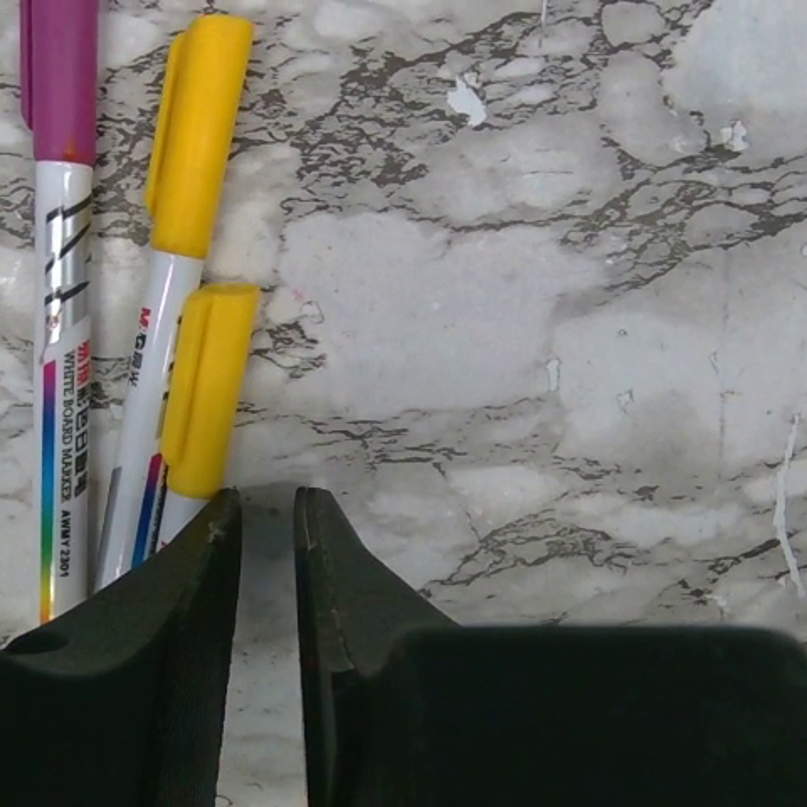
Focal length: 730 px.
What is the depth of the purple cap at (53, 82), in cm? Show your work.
True size ~ 1.4 cm
Opposite edges: (21, 82), (96, 82)
Size in pixels = 96 - 21 = 75 px
Depth = focal length * true size / size in pixels = 730 * 1.4 / 75 = 13.6 cm
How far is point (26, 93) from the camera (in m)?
0.129
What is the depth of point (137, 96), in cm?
13.6
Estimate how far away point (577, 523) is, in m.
0.158
